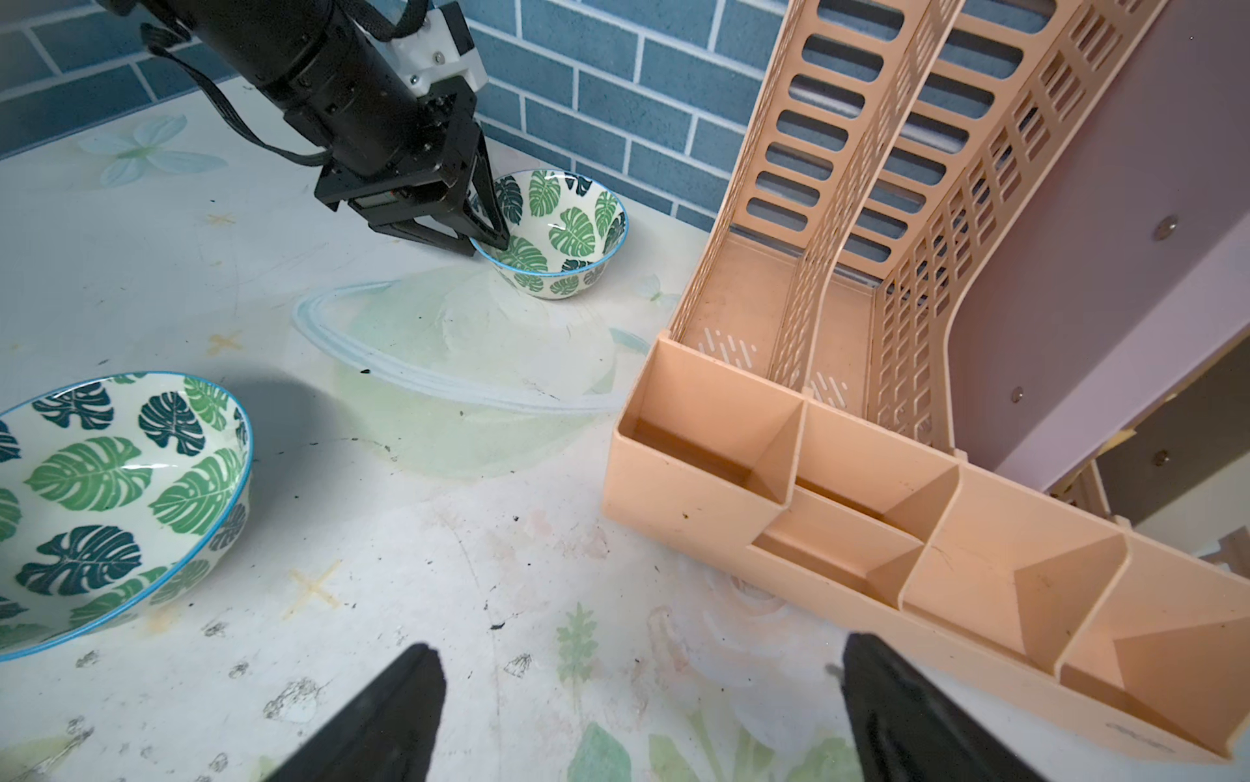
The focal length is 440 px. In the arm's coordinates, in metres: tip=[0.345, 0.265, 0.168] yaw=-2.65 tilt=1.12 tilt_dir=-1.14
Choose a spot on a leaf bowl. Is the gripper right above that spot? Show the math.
Leaf bowl: pixel (127, 451)
Spot straight below the gripper: (589, 716)
Gap right in the image ≈ -0.248 m
Gap up in the image ≈ 0.099 m
Image right, in the arm's axes = (cos(yaw), sin(yaw)) = (cos(-2.65), sin(-2.65)) = (-0.882, -0.472)
Image up, in the arm's axes = (-sin(yaw), cos(yaw)) = (0.472, -0.882)
Move = gap right × image right + gap up × image up = -0.248 × (-0.882, -0.472) + 0.099 × (0.472, -0.882) = (0.265, 0.030) m
New position = tip + move = (0.345, 0.265) + (0.265, 0.030) = (0.610, 0.295) m
Length of the move = √(0.265² + 0.030²) = 0.267 m
Lined up (within 0.02 m)? 0.267 ≥ 0.02, so no
